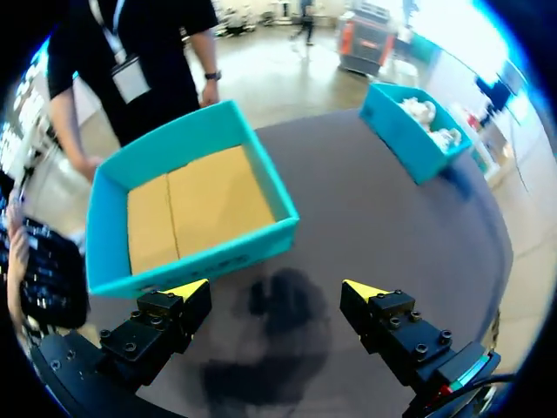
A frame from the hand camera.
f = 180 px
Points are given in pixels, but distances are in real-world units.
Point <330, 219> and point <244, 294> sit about 225 millimetres from each other.
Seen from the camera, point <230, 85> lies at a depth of 2029 millimetres.
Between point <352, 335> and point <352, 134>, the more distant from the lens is point <352, 134>.
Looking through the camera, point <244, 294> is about 310 millimetres away.
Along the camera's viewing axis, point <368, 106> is 455 millimetres out.
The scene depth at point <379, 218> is 371 millimetres.
